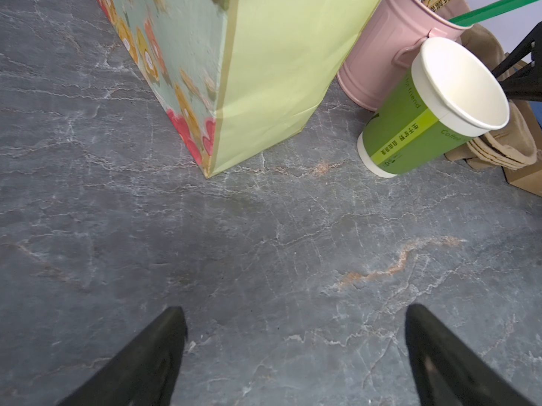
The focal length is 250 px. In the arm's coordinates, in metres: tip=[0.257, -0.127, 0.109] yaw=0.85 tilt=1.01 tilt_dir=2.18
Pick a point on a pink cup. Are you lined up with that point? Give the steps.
Pink cup: pixel (402, 24)
Going straight down, the gripper lands at: (236, 326)
Gap right in the picture ≈ 0.113 m
Gap up in the picture ≈ 0.232 m
Picture right, in the arm's axes = (cos(yaw), sin(yaw)) = (cos(0.85), sin(0.85)) = (0.660, 0.751)
Picture up, in the arm's axes = (-sin(yaw), cos(yaw)) = (-0.751, 0.660)
Move = gap right · picture right + gap up · picture up = 0.113 · (0.660, 0.751) + 0.232 · (-0.751, 0.660) = (-0.100, 0.238) m
Goal = tip + move = (0.257, -0.127) + (-0.100, 0.238) = (0.157, 0.111) m
Distance to move = √((-0.100)² + 0.238²) = 0.258 m
Lined up (within 0.02 m)? 0.258 ≥ 0.02, so no
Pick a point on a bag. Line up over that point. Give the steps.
Bag: pixel (239, 33)
Going straight down, the gripper lands at: (236, 326)
Gap right in the picture ≈ -0.034 m
Gap up in the picture ≈ 0.098 m
Picture right, in the arm's axes = (cos(yaw), sin(yaw)) = (cos(0.85), sin(0.85)) = (0.660, 0.751)
Picture up, in the arm's axes = (-sin(yaw), cos(yaw)) = (-0.751, 0.660)
Move = gap right · picture right + gap up · picture up = -0.034 · (0.660, 0.751) + 0.098 · (-0.751, 0.660) = (-0.096, 0.039) m
Goal = tip + move = (0.257, -0.127) + (-0.096, 0.039) = (0.161, -0.088) m
Distance to move = √((-0.096)² + 0.039²) = 0.104 m
Lined up before moving (within 0.02 m)? 0.104 ≥ 0.02, so no
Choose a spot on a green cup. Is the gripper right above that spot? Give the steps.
Green cup: pixel (446, 103)
Going straight down, the gripper lands at: (236, 326)
Gap right in the picture ≈ 0.115 m
Gap up in the picture ≈ 0.129 m
Picture right, in the arm's axes = (cos(yaw), sin(yaw)) = (cos(0.85), sin(0.85)) = (0.660, 0.751)
Picture up, in the arm's axes = (-sin(yaw), cos(yaw)) = (-0.751, 0.660)
Move = gap right · picture right + gap up · picture up = 0.115 · (0.660, 0.751) + 0.129 · (-0.751, 0.660) = (-0.021, 0.172) m
Goal = tip + move = (0.257, -0.127) + (-0.021, 0.172) = (0.236, 0.045) m
Distance to move = √((-0.021)² + 0.172²) = 0.173 m
Lined up (within 0.02 m)? 0.173 ≥ 0.02, so no
